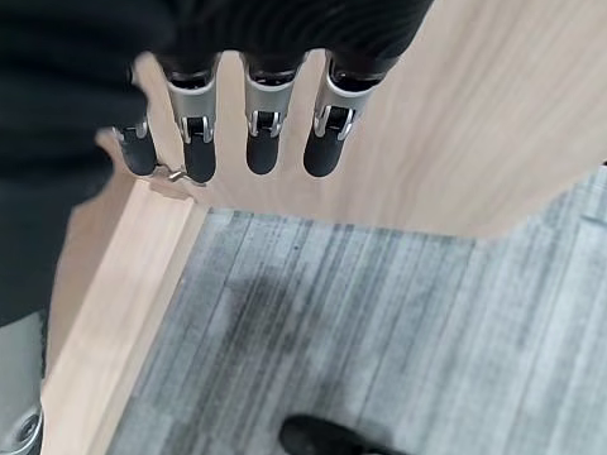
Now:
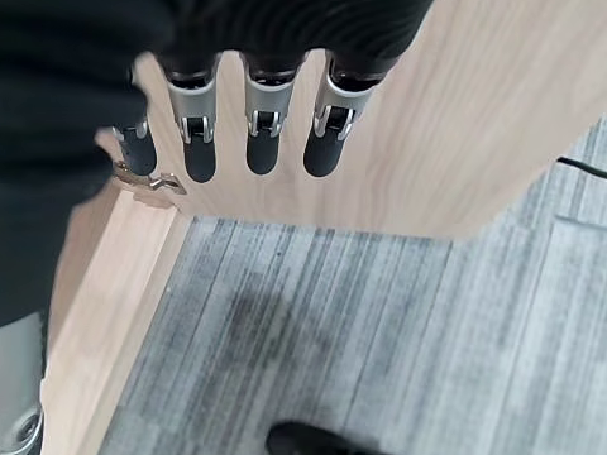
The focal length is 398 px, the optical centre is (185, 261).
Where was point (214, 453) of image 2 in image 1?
[226, 445]
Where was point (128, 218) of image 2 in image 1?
[144, 208]
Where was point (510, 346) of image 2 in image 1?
[529, 348]
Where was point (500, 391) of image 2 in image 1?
[517, 392]
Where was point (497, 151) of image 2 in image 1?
[540, 154]
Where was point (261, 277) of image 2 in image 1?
[277, 271]
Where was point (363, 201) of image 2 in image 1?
[389, 198]
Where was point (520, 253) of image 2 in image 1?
[544, 253]
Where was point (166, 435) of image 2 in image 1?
[178, 426]
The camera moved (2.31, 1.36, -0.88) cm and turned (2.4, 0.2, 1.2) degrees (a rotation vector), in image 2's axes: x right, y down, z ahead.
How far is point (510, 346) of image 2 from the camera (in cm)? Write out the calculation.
Same point in image 1: (529, 348)
Lens distortion: small
Corrected for the turn = (529, 348) rotated by (-2.4, -0.2, -1.2) degrees = (532, 358)
Shift in x = 532 − 510 = 22 px
Pixels from centre = 532 − 185 = 347 px
Depth = (focal length × move right − pixels from centre × move ahead) / shift = (398 × 2.31 − 347 × (-0.88)) / 22 = (919.38 − (-305.36)) / 22 = 1224.74 / 22 = 55.7 cm
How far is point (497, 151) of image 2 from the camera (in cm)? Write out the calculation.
Same point in image 1: (540, 154)
Lens distortion: small
Corrected for the turn = (540, 154) rotated by (-2.4, -0.2, -1.2) degrees = (532, 165)
Shift in x = 532 − 497 = 35 px
Pixels from centre = 532 − 185 = 347 px
Depth = (focal length × move right − pixels from centre × move ahead) / shift = (398 × 2.31 − 347 × (-0.88)) / 35 = (919.38 − (-305.36)) / 35 = 1224.74 / 35 = 35.0 cm
